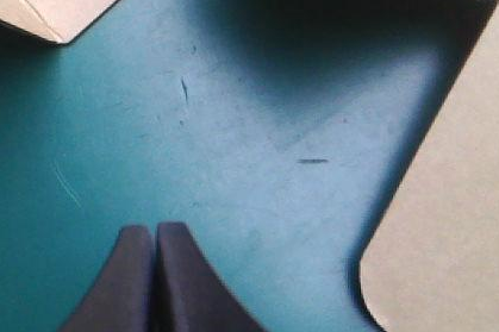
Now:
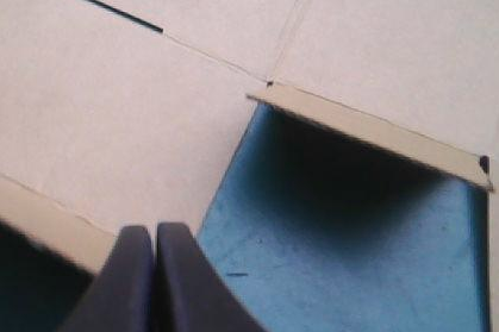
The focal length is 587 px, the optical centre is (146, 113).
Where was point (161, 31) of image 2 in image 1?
out of view
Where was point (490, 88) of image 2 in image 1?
out of view
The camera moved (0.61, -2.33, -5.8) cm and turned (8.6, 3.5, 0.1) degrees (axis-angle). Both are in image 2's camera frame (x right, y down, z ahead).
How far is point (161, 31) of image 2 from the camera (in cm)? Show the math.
Match in image 1: out of view, so can't triangulate
Estimated depth ~ 30.7 cm
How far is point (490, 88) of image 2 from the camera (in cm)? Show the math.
Match in image 1: out of view, so can't triangulate
Estimated depth ~ 28.4 cm
